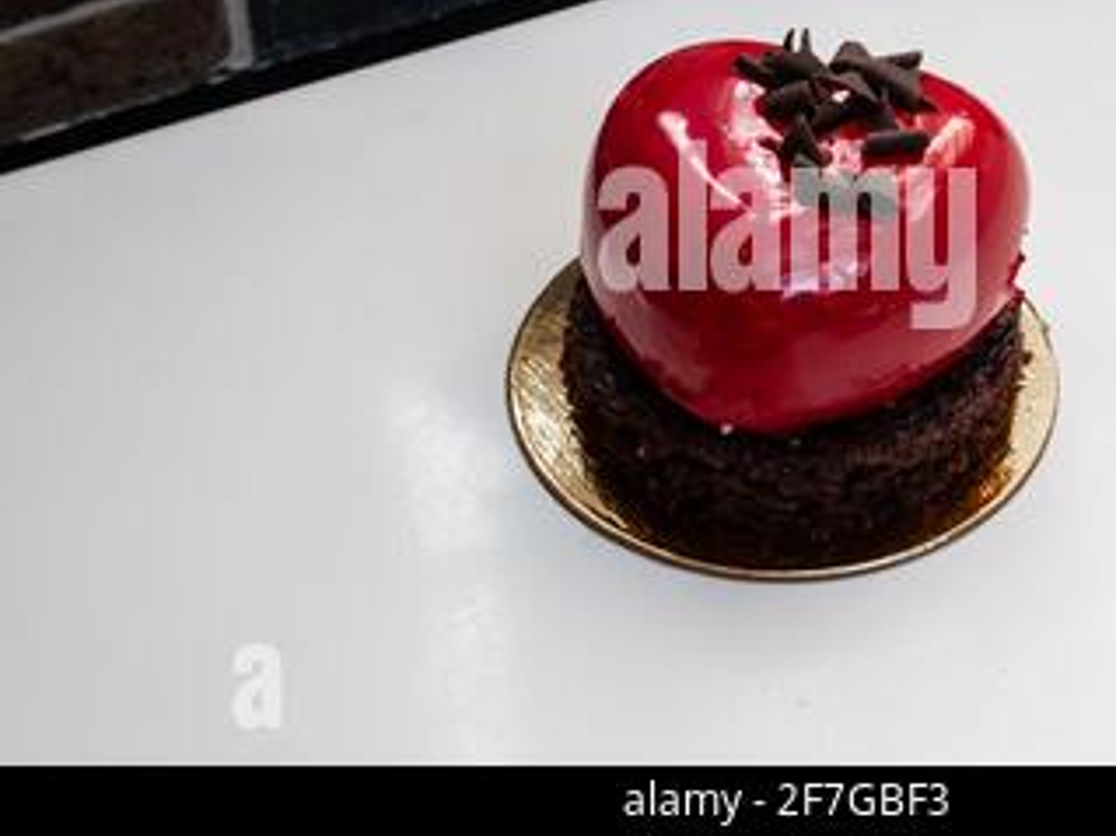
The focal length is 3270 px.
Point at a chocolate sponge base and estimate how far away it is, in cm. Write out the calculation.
Location: (795, 470)
Edges: (585, 449), (998, 456)
Apparent size = √((998 - 585)² + (456 - 449)²) = 413 px
Real size ≈ 6.8 cm
Distance from the camera = focal length · real size / apparent size = 3270 · 6.8 / 413 = 53.8 cm
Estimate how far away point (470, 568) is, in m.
0.544
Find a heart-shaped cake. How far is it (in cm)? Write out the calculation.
Location: (795, 292)
Edges: (760, 557), (844, 47)
Apparent size = √((844 - 760)² + (557 - 47)²) = 517 px
Real size ≈ 8.4 cm
Distance from the camera = focal length · real size / apparent size = 3270 · 8.4 / 517 = 53.1 cm
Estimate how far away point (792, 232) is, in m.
0.514
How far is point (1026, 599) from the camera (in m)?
0.542
